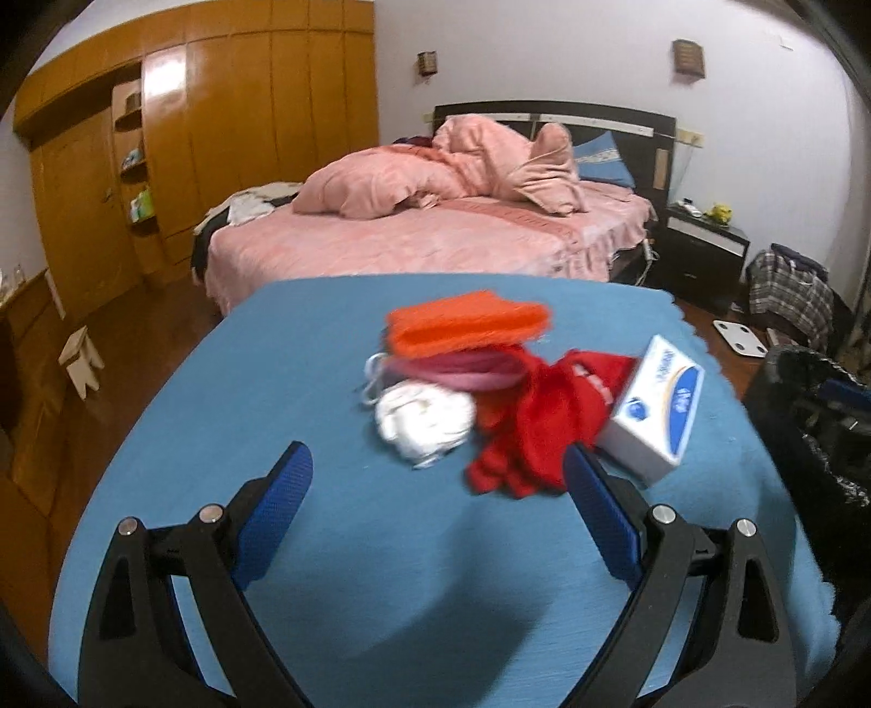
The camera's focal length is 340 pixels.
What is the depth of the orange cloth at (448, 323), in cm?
20.0
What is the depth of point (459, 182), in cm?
111.5
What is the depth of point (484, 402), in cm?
21.2
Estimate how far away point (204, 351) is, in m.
0.317
